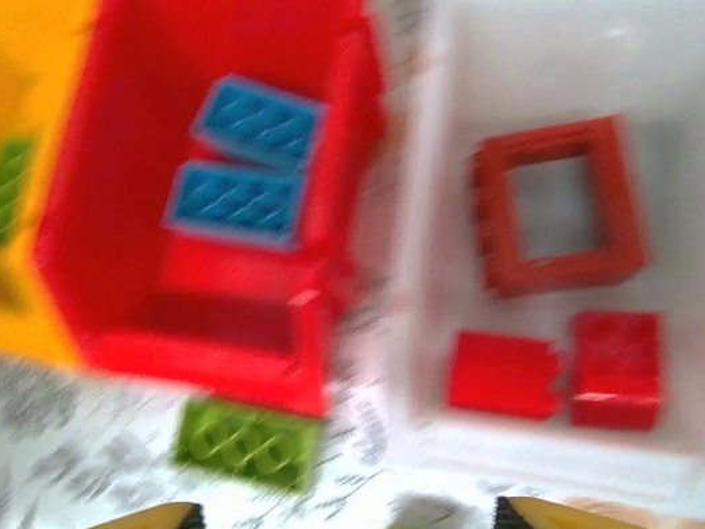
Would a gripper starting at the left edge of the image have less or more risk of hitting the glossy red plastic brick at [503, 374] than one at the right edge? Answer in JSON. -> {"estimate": "less"}
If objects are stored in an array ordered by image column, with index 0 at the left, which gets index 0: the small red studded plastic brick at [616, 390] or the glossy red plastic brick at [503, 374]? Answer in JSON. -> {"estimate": "the glossy red plastic brick"}
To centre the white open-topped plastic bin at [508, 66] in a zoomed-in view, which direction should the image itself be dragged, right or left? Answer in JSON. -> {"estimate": "left"}
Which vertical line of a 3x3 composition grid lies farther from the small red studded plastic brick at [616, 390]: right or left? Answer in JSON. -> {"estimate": "left"}
